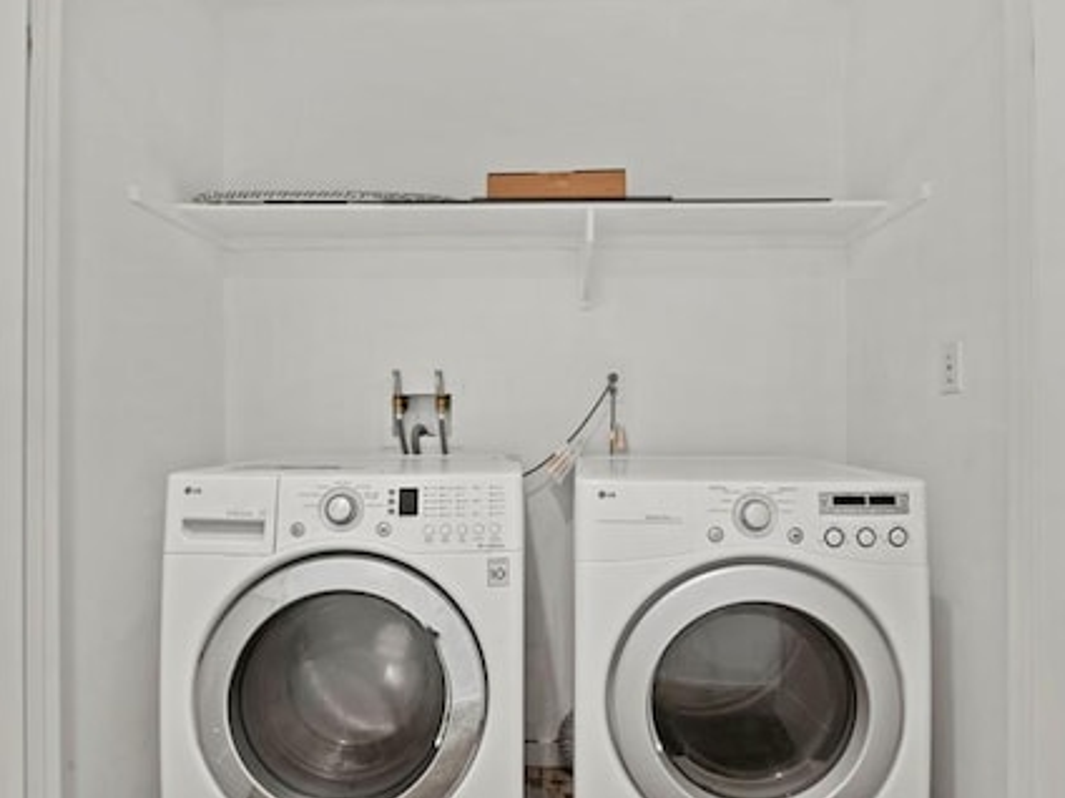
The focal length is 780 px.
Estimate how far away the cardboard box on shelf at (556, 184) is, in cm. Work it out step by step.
Opposite edges: (485, 184), (627, 184)
Physical span ≈ 35.6 cm
Span in the image = 627 - 485 = 142 px
Depth = focal length * physical span / span in the image = 780 * 35.6 / 142 = 195.5 cm
